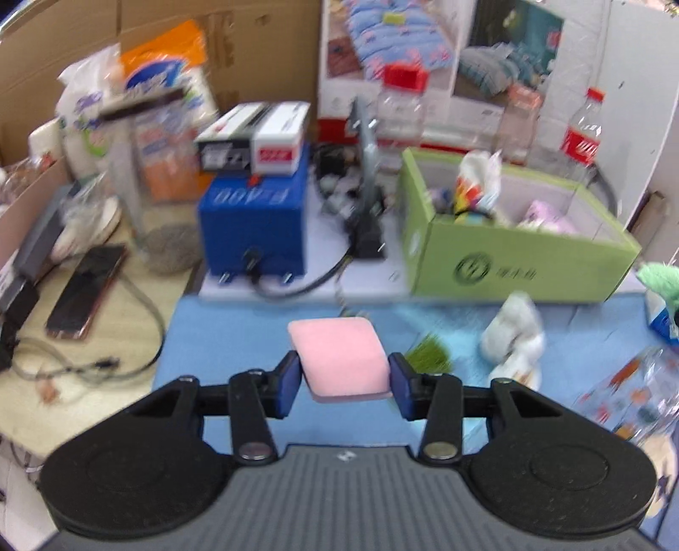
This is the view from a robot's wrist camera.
What distance is pixel 237,276 from the camera at?
Options: 29 centimetres | 7 centimetres | 3 centimetres | 14 centimetres
Answer:
29 centimetres
Tell me how far it is between pixel 136,330 and pixel 158,332.
Options: 13 centimetres | 3 centimetres | 6 centimetres | 1 centimetre
Answer:
3 centimetres
Guess how far pixel 172,76 is from the lens.
Options: 30 centimetres | 6 centimetres | 14 centimetres
Answer:
30 centimetres
Pixel 425,22 — depth?
Options: 33 centimetres | 15 centimetres
Answer:
33 centimetres
Say the depth of pixel 295,254.
Options: 55 centimetres | 28 centimetres | 108 centimetres
Answer:
28 centimetres
